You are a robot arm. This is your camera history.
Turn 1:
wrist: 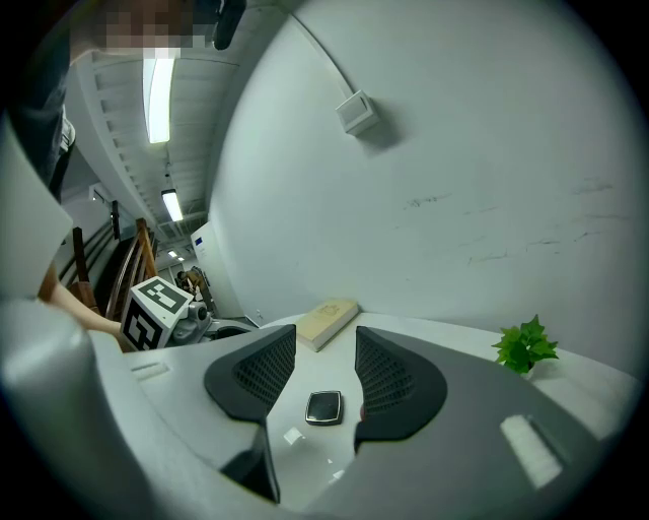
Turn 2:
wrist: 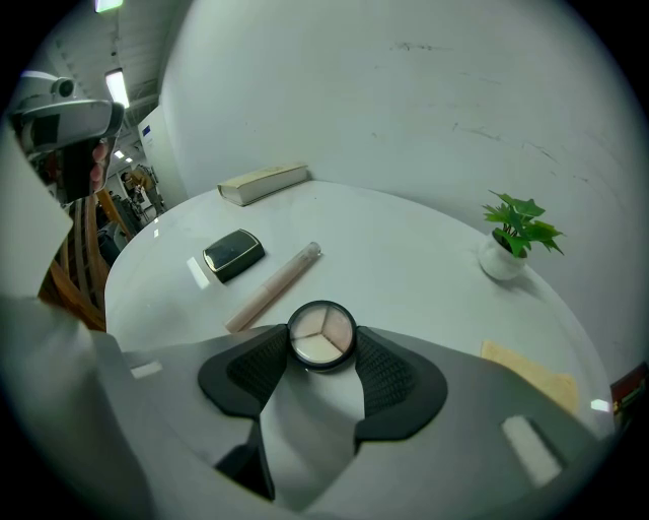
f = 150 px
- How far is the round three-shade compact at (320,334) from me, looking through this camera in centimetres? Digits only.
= 9.8
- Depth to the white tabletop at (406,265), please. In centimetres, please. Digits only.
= 16.2
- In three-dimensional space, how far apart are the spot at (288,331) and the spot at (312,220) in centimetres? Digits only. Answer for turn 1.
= 51.4
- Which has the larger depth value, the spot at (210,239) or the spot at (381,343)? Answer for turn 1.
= spot at (210,239)
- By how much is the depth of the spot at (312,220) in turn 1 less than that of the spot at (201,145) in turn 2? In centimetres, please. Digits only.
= 19.8
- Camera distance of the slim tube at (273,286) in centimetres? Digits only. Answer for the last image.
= 13.9
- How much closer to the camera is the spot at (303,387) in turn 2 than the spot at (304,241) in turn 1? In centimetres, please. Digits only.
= 56.2
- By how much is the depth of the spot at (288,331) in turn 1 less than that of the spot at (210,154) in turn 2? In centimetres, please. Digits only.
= 66.0
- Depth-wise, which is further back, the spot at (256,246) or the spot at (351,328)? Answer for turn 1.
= spot at (256,246)
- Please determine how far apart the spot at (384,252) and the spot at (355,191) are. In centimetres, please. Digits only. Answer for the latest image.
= 22.0
